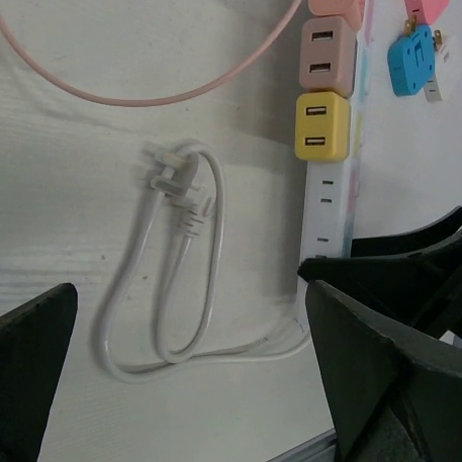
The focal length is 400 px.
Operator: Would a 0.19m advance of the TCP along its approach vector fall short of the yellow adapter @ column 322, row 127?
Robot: No.
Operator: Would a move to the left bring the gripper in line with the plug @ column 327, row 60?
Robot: No.
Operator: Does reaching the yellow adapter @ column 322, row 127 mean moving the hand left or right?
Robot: right
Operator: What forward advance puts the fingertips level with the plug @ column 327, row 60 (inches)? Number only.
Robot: 6.2
